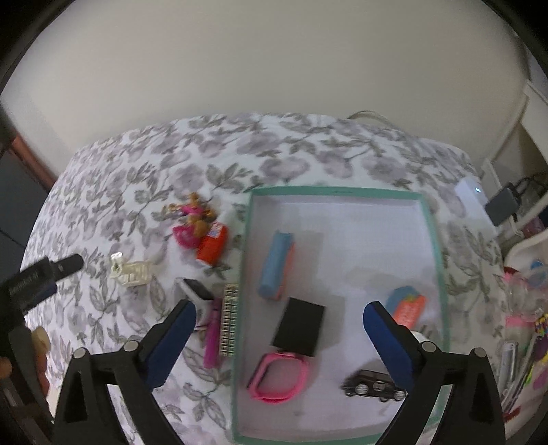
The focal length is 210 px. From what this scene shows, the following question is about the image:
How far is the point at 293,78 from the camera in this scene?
319mm

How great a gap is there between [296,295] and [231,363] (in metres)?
0.106

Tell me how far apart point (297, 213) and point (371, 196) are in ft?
0.329

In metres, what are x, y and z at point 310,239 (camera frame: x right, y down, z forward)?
(0.038, -0.002, 0.247)

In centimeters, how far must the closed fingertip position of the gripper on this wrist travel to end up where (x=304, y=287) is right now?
10.0

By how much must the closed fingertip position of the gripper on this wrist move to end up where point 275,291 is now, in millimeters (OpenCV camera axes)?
(-3, 10, 60)

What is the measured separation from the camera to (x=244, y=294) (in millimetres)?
218

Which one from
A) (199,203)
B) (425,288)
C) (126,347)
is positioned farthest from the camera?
(199,203)

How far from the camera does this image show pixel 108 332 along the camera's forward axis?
0.701ft

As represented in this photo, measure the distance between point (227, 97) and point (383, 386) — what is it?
1.800ft

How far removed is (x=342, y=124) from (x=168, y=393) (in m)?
0.501

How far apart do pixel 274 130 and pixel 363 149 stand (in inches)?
6.25

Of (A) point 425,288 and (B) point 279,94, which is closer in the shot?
(A) point 425,288

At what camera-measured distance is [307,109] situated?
378 millimetres

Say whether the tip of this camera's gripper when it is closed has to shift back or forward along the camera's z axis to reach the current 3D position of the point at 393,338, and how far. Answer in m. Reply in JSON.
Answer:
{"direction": "back", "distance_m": 0.056}

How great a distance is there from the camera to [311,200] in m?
0.264

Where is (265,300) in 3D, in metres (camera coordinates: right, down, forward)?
(-0.013, 0.065, 0.222)

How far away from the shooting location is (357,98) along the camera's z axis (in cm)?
33.0

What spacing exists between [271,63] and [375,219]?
1.128ft

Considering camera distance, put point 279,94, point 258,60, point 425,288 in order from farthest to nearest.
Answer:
1. point 279,94
2. point 258,60
3. point 425,288

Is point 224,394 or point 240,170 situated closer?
point 224,394

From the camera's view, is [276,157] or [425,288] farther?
[276,157]

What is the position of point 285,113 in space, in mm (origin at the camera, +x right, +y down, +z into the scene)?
(14, -255, 365)

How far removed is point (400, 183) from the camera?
27.4cm

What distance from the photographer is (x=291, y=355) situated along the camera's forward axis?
0.595 feet

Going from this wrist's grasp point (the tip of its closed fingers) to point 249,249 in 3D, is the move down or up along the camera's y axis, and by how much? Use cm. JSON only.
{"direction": "up", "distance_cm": 2.6}

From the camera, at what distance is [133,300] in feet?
0.765
